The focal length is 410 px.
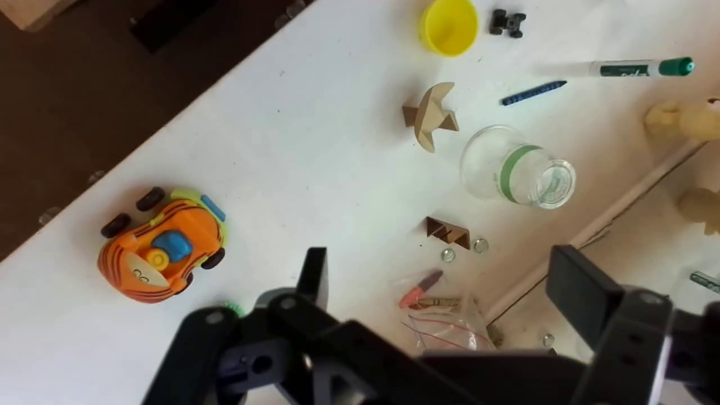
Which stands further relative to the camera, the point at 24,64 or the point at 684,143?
the point at 24,64

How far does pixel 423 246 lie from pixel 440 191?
2.84 inches

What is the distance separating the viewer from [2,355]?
0.427 metres

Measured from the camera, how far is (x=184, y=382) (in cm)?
8.5

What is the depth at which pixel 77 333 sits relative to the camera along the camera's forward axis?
0.440 meters

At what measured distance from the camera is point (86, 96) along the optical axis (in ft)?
3.586

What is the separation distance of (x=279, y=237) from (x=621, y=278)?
51.1cm

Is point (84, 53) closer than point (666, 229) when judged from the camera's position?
No

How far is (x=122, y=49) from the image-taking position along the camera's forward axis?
107.9cm

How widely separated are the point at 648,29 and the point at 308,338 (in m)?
0.601

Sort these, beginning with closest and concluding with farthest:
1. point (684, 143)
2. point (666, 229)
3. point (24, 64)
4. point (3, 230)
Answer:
point (684, 143)
point (666, 229)
point (24, 64)
point (3, 230)

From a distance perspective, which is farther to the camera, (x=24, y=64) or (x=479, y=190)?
(x=24, y=64)

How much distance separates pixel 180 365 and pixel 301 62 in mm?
373

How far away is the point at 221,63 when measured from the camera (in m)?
1.146

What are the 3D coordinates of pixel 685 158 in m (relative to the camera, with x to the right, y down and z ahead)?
(0.456, -0.066, 0.584)

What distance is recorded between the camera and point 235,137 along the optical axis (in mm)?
422

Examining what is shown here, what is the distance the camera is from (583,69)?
1.641 ft

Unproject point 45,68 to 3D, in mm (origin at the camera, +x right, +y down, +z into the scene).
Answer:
(-808, -348, 1053)

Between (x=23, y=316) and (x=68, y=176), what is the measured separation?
883 mm

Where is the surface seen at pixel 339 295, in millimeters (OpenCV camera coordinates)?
(-29, 111, 507)

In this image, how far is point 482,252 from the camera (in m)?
0.540

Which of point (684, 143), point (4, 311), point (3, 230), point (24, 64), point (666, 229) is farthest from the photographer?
point (3, 230)

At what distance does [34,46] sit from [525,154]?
1.210 metres
